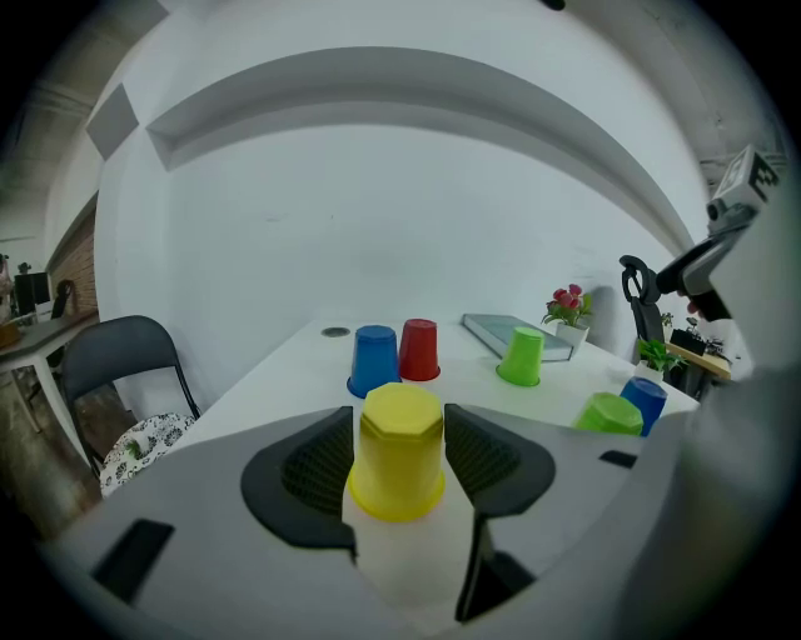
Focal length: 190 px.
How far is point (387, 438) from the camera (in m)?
0.101
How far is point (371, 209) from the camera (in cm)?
45.5
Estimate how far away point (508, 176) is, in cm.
44.7
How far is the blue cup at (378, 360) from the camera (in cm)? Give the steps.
Real span: about 5.2 cm
Edges: (353, 363), (396, 358)
Span in pixels = sqrt((396 - 353)^2 + (363 - 358)^2) = 43 px
Distance from the camera = focal length * real span / span in pixels = 190 * 5.2 / 43 = 23.0 cm
